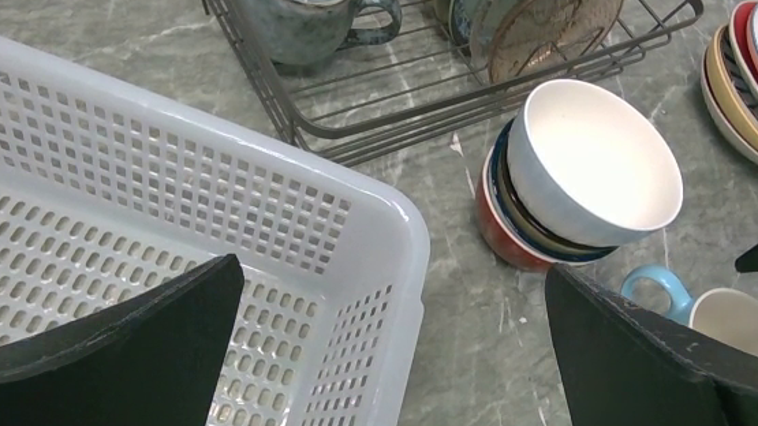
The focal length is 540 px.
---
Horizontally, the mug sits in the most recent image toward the right.
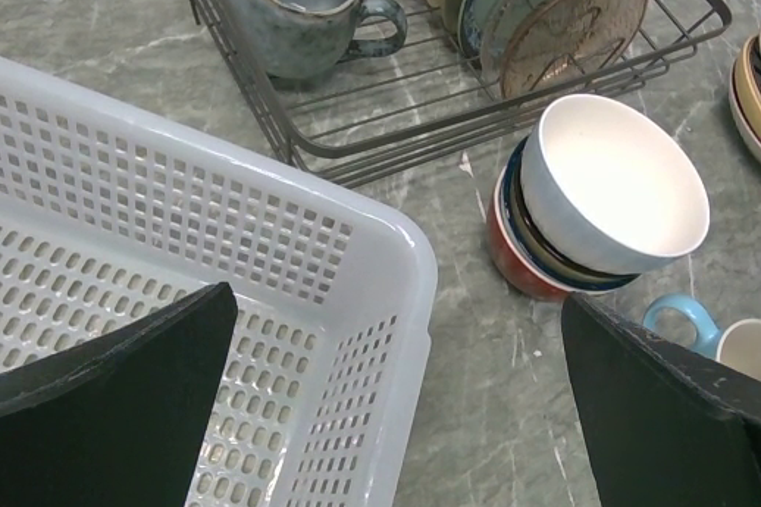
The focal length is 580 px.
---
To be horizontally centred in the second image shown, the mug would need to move left.
